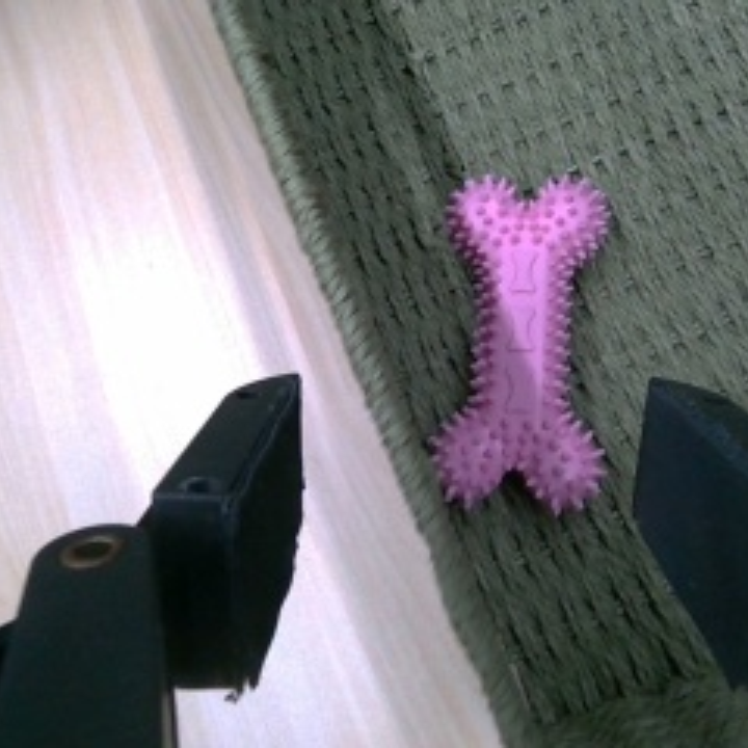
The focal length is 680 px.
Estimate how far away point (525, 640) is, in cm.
23.5
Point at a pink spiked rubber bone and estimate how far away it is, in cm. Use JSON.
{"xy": [522, 241], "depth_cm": 23.4}
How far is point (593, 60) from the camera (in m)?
0.28
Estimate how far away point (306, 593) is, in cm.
25.1
